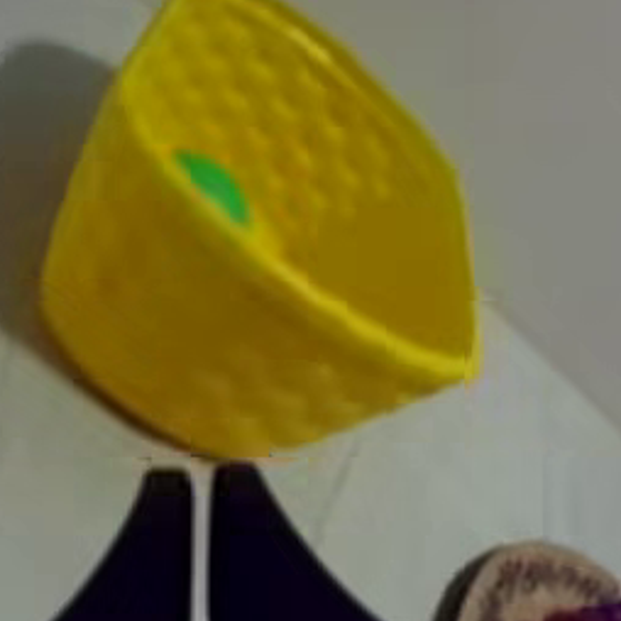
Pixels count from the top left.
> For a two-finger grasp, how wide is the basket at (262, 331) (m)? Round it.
0.17
